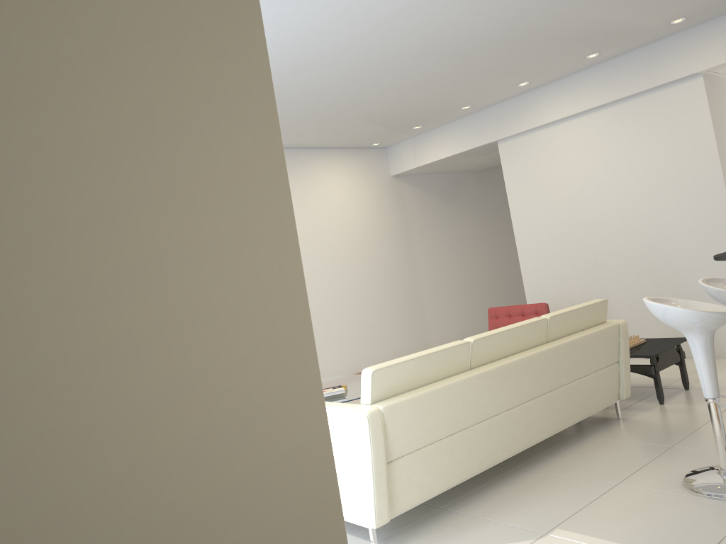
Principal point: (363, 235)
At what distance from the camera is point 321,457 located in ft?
3.53

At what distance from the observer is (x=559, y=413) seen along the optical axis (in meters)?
4.16

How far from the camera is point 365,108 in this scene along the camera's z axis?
6.94 m

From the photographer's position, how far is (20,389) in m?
0.81

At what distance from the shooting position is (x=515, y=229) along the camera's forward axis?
784cm

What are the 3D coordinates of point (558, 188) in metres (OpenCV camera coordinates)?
(2.28, -0.54, 7.33)

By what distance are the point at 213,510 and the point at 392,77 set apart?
5.40 metres

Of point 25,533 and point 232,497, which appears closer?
point 25,533

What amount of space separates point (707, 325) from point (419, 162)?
5968mm

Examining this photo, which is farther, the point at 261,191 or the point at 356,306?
the point at 356,306

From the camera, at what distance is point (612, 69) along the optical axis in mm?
6615

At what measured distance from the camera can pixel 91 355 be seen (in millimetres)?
868

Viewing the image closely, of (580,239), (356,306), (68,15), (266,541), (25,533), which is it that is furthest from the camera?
(356,306)

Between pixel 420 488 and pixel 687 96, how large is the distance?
4.86m

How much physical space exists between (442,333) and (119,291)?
29.1 ft

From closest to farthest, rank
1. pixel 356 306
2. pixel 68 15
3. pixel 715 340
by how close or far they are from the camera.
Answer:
pixel 68 15, pixel 715 340, pixel 356 306

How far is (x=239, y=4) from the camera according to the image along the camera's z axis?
1.11 m

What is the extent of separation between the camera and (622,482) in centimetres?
354

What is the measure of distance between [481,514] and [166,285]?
9.93 feet

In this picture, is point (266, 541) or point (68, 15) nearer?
point (68, 15)

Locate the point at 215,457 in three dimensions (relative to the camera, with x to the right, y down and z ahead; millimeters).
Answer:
(-225, 339, 957)

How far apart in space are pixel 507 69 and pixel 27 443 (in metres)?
6.16

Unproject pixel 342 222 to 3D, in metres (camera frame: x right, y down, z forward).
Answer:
(-0.29, -0.18, 8.63)
